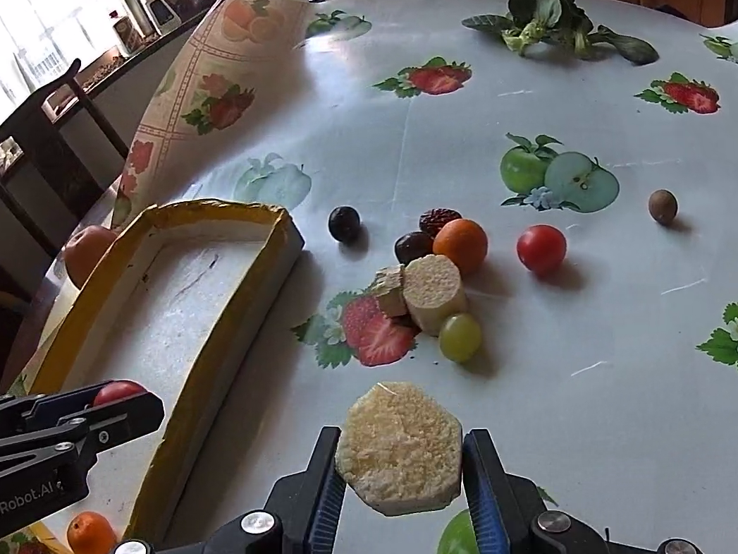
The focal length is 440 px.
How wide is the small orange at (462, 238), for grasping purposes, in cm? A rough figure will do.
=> For the small orange at (462, 238), the width is 3 centimeters.
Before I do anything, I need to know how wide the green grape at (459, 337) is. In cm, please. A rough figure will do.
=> A grasp on the green grape at (459, 337) requires a jaw opening of about 2 centimeters.
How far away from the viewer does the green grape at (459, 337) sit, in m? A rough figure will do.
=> Looking through the camera, the green grape at (459, 337) is about 0.23 meters away.
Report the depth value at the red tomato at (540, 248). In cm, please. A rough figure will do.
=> The distance from the camera to the red tomato at (540, 248) is 25 centimeters.
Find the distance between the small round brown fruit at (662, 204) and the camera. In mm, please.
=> The depth of the small round brown fruit at (662, 204) is 244 millimeters.
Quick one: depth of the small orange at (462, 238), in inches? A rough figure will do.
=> From the viewpoint of this photo, the small orange at (462, 238) is 10 inches away.
